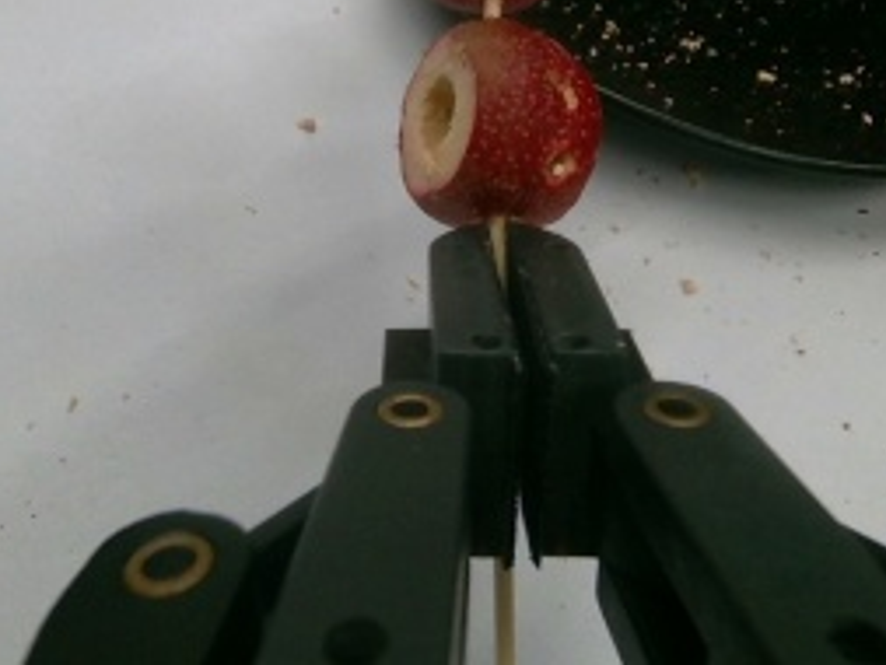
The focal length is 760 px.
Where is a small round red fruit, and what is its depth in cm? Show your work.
Location: (499, 120)
Edges: (500, 19), (500, 215)
Span in the image = 215 - 19 = 196 px
True span ≈ 2.3 cm
Depth = focal length * true span / span in the image = 760 * 2.3 / 196 = 8.9 cm
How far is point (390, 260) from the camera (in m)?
0.164
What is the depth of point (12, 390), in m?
0.136
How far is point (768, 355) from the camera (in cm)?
16.2
